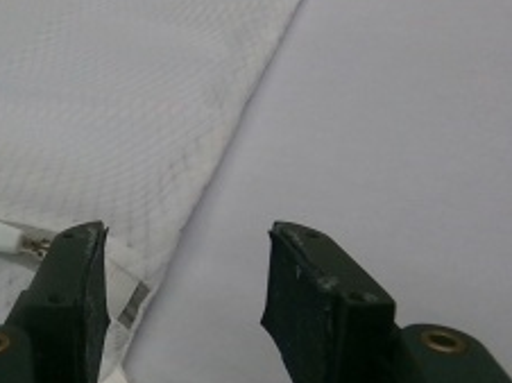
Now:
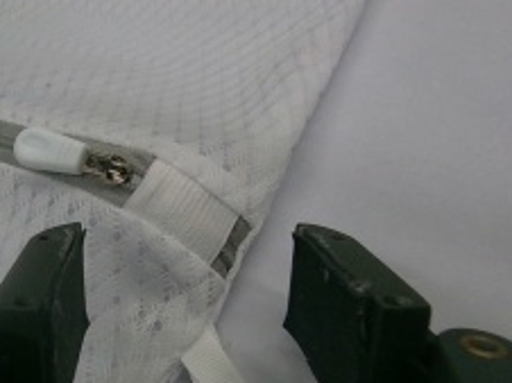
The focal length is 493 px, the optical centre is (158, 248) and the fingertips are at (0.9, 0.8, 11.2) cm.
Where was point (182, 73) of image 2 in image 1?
[101, 170]
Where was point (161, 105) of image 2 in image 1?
[83, 196]
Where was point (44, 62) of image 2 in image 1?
out of view
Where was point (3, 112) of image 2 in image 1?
out of view
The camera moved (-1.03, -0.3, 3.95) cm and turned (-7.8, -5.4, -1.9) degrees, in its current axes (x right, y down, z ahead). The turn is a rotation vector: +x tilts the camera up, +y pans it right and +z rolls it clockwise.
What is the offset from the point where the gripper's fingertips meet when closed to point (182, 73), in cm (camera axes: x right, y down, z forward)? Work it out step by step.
Match in image 1: (101, 170)
Lens distortion: small
With the camera's turn undone = (101, 170) rotated by (7.8, 5.4, 1.9) degrees = (151, 99)
Shift in x = 151 - 182 = -31 px
Pixels from centre = 151 - 158 = -7 px
Depth = (focal length · move right - pixels from centre · move ahead) / shift = (493 · (-1.03) - (-7) · 3.95) / (-31) = (-507.79 - (-27.65)) / (-31) = -480.14 / (-31) = 15.5 cm
Right of the camera = (x - centre x) · depth / focal length = (182 - 158) · 15.5 / 493 = 0.8 cm
Down from the camera = (y - centre y) · depth / focal length = (73 - 248) · 15.5 / 493 = -5.5 cm
From the fingertips = (right, down, depth) - fingertips = (0.8, -5.5, 15.5) - (0.9, 0.8, 11.2) = (-0.1, -6.3, 4.3) cm
If I closed now, would that point be between the fingertips? no
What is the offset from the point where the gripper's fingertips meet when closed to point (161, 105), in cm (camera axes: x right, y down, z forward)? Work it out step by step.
Match in image 1: (83, 196)
Lens distortion: small
With the camera's turn undone = (83, 196) rotated by (7.8, 5.4, 1.9) degrees = (132, 126)
Shift in x = 132 - 161 = -29 px
Pixels from centre = 132 - 158 = -26 px
Depth = (focal length · move right - pixels from centre · move ahead) / shift = (493 · (-1.03) - (-26) · 3.95) / (-29) = (-507.79 - (-102.7)) / (-29) = -405.09 / (-29) = 14.0 cm
Right of the camera = (x - centre x) · depth / focal length = (161 - 158) · 14.0 / 493 = 0.1 cm
Down from the camera = (y - centre y) · depth / focal length = (105 - 248) · 14.0 / 493 = -4.1 cm
From the fingertips = (right, down, depth) - fingertips = (0.1, -4.1, 14.0) - (0.9, 0.8, 11.2) = (-0.8, -4.9, 2.8) cm
If I closed now, would that point be between the fingertips? no
